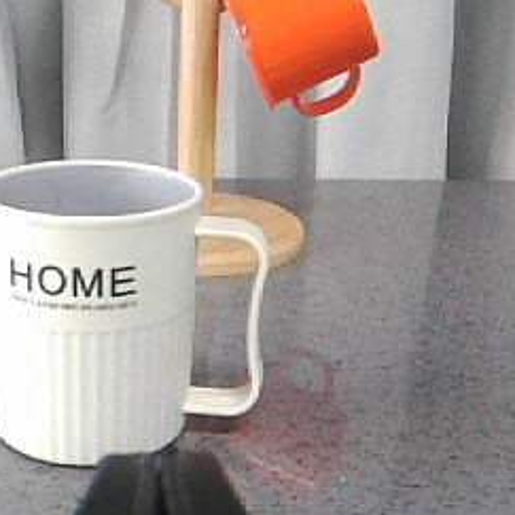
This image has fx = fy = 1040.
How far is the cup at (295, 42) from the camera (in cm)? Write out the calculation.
Real size ≈ 6.6 cm
Endpoints: (251, 61), (367, 13)
Size in pixels = sqrt((367 - 251)^2 + (61 - 13)^2) = 126 px
Depth = focal length * real size / size in pixels = 1040 * 6.6 / 126 = 54.5 cm
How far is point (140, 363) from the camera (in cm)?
36.7
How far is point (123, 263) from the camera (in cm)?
34.9
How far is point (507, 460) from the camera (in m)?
0.388
